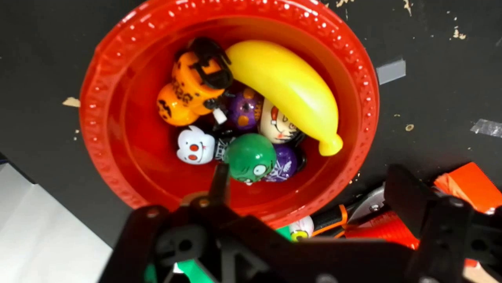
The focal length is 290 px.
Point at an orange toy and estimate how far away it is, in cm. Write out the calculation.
Location: (187, 99)
Edges: (172, 71), (218, 97)
Size in the image = sqrt((218 - 172)^2 + (97 - 71)^2) = 53 px
True size: about 2.9 cm
Distance from the camera = focal length * true size / size in the image = 290 * 2.9 / 53 = 15.9 cm
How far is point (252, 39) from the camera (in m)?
0.158
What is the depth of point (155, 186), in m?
0.197
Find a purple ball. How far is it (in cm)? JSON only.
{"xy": [286, 163], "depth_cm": 20.4}
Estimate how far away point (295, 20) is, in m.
0.132
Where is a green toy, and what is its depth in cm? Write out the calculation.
Location: (250, 153)
Edges: (239, 136), (261, 179)
Size in the image = sqrt((261 - 239)^2 + (179 - 136)^2) = 48 px
True size: about 3.1 cm
Distance from the camera = focal length * true size / size in the image = 290 * 3.1 / 48 = 18.7 cm
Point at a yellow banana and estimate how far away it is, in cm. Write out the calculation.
Location: (267, 67)
Edges: (239, 42), (337, 129)
Size in the image = sqrt((337 - 239)^2 + (129 - 42)^2) = 131 px
True size: about 7.6 cm
Distance from the camera = focal length * true size / size in the image = 290 * 7.6 / 131 = 16.8 cm
